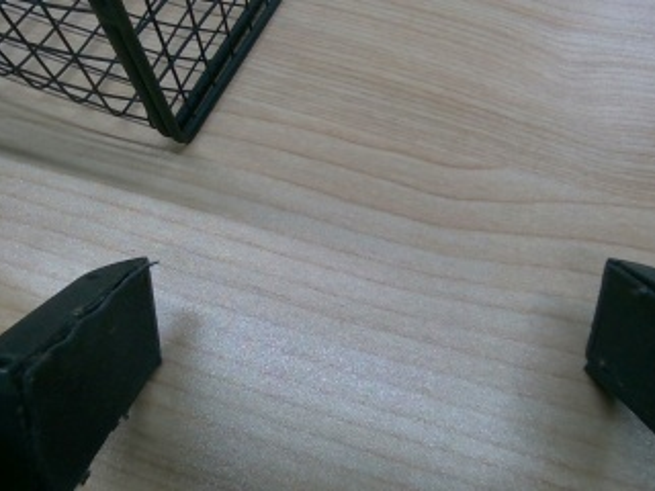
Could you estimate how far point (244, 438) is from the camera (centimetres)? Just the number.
9
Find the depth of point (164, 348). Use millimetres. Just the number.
97
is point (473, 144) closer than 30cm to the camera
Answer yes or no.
yes
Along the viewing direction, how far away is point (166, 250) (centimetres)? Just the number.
11
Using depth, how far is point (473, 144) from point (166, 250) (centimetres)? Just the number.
8
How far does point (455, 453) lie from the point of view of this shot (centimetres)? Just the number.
9
